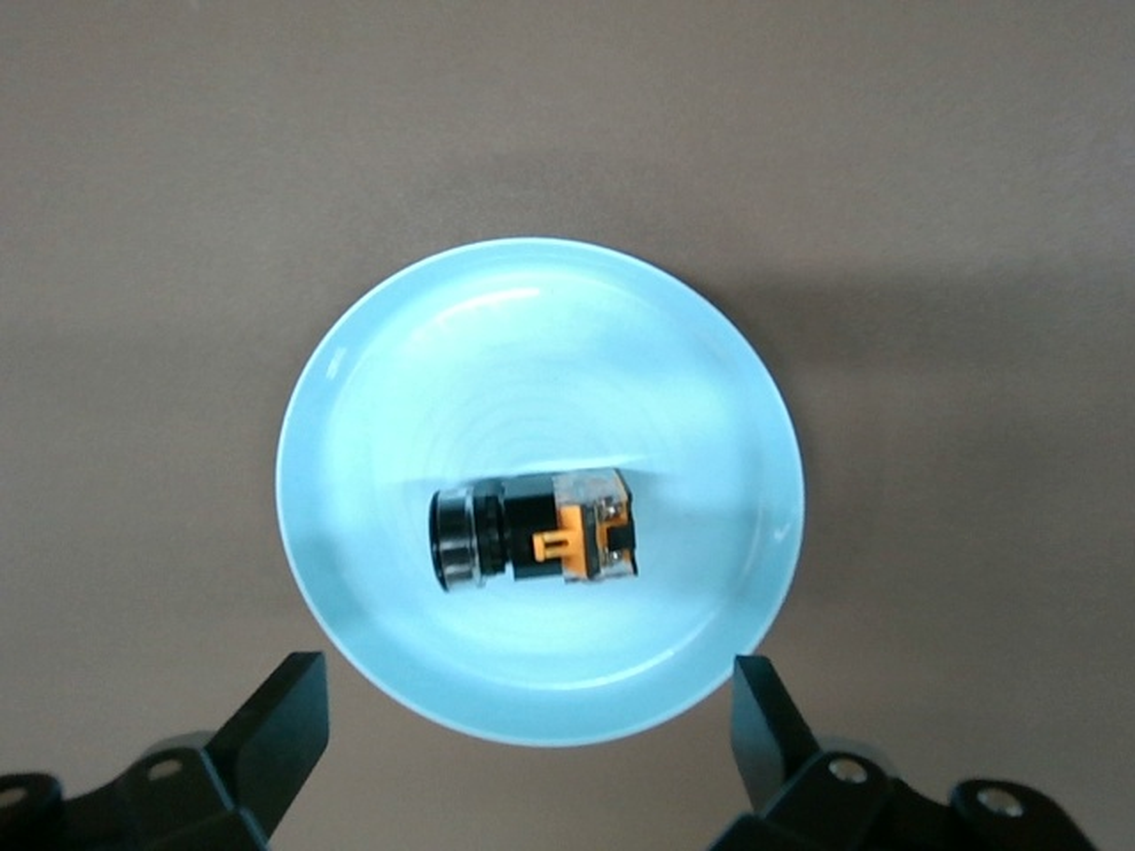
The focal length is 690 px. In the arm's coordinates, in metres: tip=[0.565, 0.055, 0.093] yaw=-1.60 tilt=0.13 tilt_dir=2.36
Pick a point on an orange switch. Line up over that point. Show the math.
Orange switch: at (532, 532)
Where the gripper would land: (558, 587)
Offset right in the picture: about -0.007 m
Offset up in the picture: about 0.020 m
Picture right, in the arm's axes = (cos(yaw), sin(yaw)) = (cos(-1.60), sin(-1.60)) = (-0.029, -1.000)
Picture up, in the arm's axes = (-sin(yaw), cos(yaw)) = (1.000, -0.029)
Move = offset right * picture right + offset up * picture up = -0.007 * (-0.029, -1.000) + 0.020 * (1.000, -0.029) = (0.020, 0.006) m
New position = tip + move = (0.565, 0.055) + (0.020, 0.006) = (0.585, 0.061) m
Length of the move = sqrt(0.020^2 + 0.006^2) = 0.021 m
Lined up before moving (within 0.02 m)? 0.021 >= 0.02, so no
